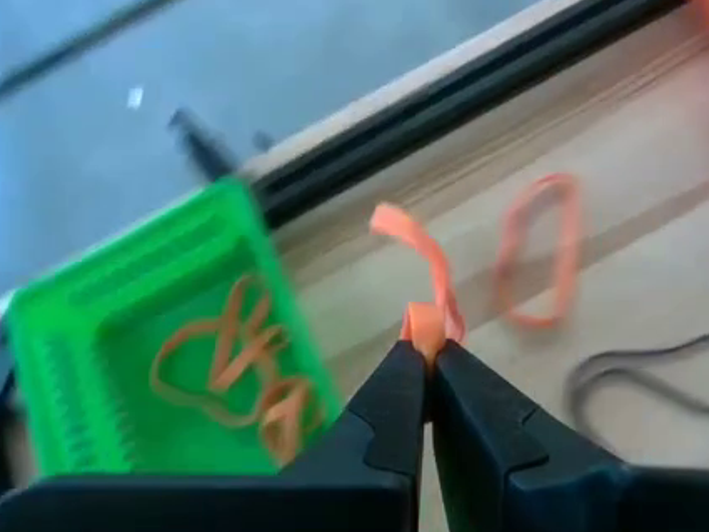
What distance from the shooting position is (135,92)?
4.873ft

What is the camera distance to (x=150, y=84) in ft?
4.87

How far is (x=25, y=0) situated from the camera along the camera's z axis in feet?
5.60

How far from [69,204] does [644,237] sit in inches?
57.86

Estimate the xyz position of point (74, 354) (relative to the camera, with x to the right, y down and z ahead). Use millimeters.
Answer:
(-127, 40, 249)

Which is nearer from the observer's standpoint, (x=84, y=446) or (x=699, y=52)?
(x=84, y=446)

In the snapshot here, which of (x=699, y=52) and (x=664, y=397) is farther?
(x=699, y=52)

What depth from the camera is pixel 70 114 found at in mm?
1516

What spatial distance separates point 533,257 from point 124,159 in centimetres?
138.6

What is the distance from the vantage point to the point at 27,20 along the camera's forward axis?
1677 millimetres

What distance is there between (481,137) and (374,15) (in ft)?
3.69

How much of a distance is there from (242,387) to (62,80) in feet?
5.34

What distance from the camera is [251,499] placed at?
35 millimetres

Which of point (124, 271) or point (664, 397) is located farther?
point (124, 271)

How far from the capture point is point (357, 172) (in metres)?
0.27

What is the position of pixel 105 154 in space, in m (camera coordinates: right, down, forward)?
(-0.649, -0.292, 1.444)

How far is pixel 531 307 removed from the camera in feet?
0.79
